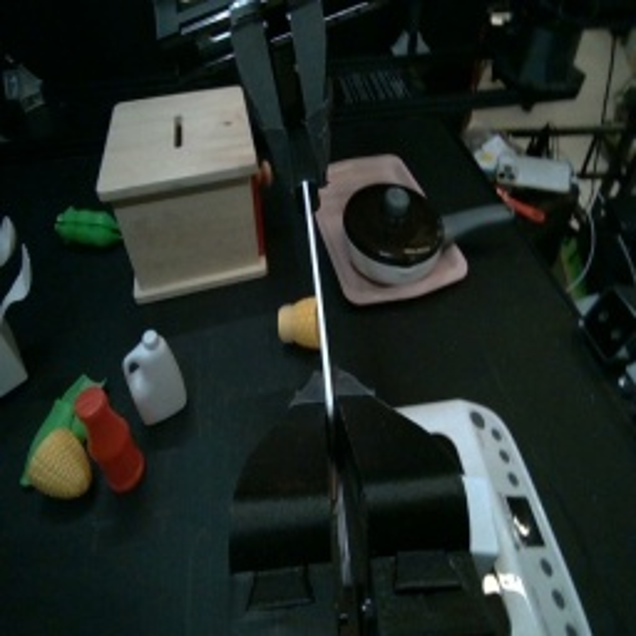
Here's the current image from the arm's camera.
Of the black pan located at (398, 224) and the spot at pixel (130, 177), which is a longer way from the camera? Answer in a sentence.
Checking the black pan located at (398, 224) against the spot at pixel (130, 177), the farther from the camera turns out to be the black pan located at (398, 224).
